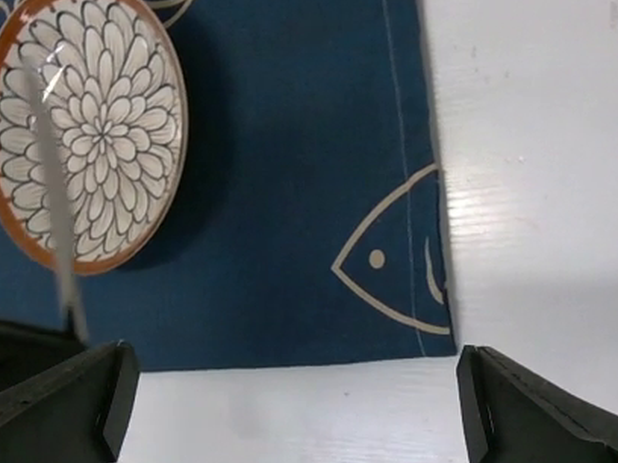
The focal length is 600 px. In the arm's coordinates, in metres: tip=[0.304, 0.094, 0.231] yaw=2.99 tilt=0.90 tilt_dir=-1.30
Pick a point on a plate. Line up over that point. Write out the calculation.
Plate: at (94, 40)
Going straight down, the gripper lands at: (484, 289)
Offset right in the picture ≈ -0.278 m
Offset up in the picture ≈ 0.174 m
Picture right, in the arm's axes = (cos(yaw), sin(yaw)) = (cos(2.99), sin(2.99)) = (-0.989, 0.151)
Picture up, in the arm's axes = (-sin(yaw), cos(yaw)) = (-0.151, -0.989)
Move = offset right * picture right + offset up * picture up = -0.278 * (-0.989, 0.151) + 0.174 * (-0.151, -0.989) = (0.249, -0.214) m
Target = tip + move = (0.304, 0.094) + (0.249, -0.214) = (0.553, -0.120) m
Length of the move = sqrt(0.249^2 + (-0.214)^2) = 0.328 m
Lined up before the move (within 0.02 m)? 0.328 >= 0.02, so no
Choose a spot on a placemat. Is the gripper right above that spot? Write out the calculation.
Placemat: at (296, 248)
Going straight down, the gripper lands at: (484, 289)
Offset right in the picture ≈ -0.120 m
Offset up in the picture ≈ 0.022 m
Picture right, in the arm's axes = (cos(yaw), sin(yaw)) = (cos(2.99), sin(2.99)) = (-0.989, 0.151)
Picture up, in the arm's axes = (-sin(yaw), cos(yaw)) = (-0.151, -0.989)
Move = offset right * picture right + offset up * picture up = -0.120 * (-0.989, 0.151) + 0.022 * (-0.151, -0.989) = (0.115, -0.040) m
Target = tip + move = (0.304, 0.094) + (0.115, -0.040) = (0.419, 0.054) m
Length of the move = sqrt(0.115^2 + (-0.040)^2) = 0.122 m
Lined up (within 0.02 m)? 0.122 >= 0.02, so no
